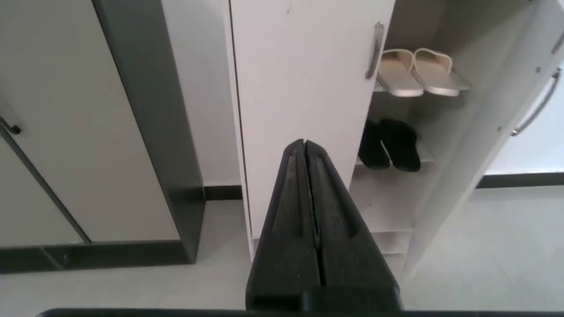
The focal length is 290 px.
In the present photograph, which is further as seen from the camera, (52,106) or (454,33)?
(454,33)

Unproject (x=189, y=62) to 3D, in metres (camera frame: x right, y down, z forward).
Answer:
(-0.228, -0.256, 0.744)

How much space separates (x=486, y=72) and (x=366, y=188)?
48.1cm

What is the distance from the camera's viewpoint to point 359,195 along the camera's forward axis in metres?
0.92

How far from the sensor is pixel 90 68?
45.0 cm

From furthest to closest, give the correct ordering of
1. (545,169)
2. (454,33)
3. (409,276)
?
1. (545,169)
2. (409,276)
3. (454,33)

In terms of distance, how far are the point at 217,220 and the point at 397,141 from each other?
0.64 metres

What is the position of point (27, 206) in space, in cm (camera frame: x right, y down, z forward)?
(-58.0, 10.1, 67.6)

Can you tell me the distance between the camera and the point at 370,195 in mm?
923

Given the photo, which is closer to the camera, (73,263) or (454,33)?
(454,33)

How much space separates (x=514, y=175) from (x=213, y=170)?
1.17 m

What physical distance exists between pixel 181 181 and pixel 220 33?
15.08 inches

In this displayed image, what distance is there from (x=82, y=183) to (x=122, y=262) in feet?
1.20

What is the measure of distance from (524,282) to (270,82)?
98.6 cm

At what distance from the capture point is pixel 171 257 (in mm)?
870

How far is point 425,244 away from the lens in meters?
0.81

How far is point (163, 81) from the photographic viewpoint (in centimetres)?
63.3

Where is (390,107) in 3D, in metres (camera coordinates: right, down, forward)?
(0.336, -0.165, 0.865)

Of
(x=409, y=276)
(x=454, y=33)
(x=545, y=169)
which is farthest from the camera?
(x=545, y=169)

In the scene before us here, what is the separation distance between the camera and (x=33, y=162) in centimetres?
58.3

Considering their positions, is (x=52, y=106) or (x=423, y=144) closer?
(x=52, y=106)

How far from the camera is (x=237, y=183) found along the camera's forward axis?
1.05 meters

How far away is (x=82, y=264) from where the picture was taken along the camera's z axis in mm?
879
